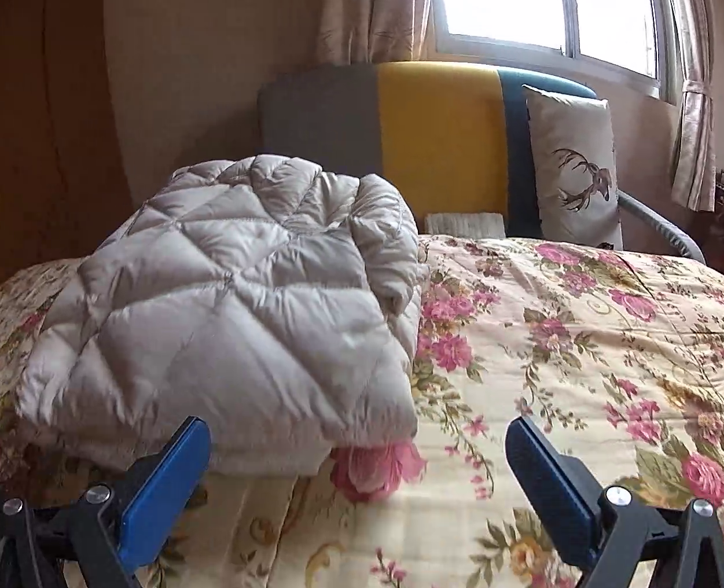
Which is the more faraway one, the surface at (530, 541) or the surface at (513, 383)?
The surface at (513, 383) is further.
The surface at (117, 371): less than 0.3 m from camera? (Y/N)
Y
I'd like the distance from the camera to the surface at (259, 307). (in m)
0.178 m from the camera.
I want to know how far the surface at (530, 541) is from the surface at (573, 253). (in m)
Estimated: 0.403 m.
